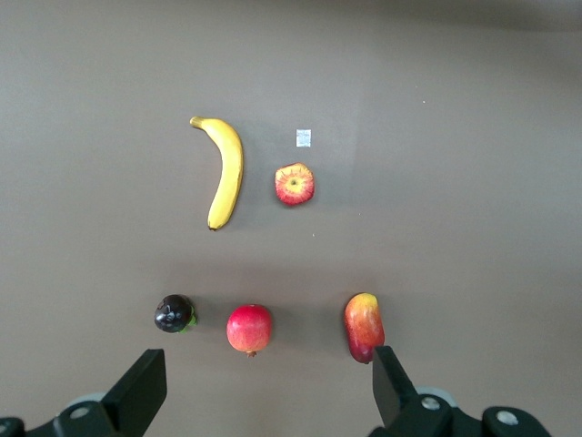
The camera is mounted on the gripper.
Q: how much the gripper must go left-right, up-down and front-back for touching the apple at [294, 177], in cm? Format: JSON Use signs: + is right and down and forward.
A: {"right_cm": 1.0, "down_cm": -9.7, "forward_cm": 40.3}
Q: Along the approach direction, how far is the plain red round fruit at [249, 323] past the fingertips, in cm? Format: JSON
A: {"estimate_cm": 40.0}
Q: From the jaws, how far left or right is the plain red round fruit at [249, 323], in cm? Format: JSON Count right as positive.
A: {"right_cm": -6.3}
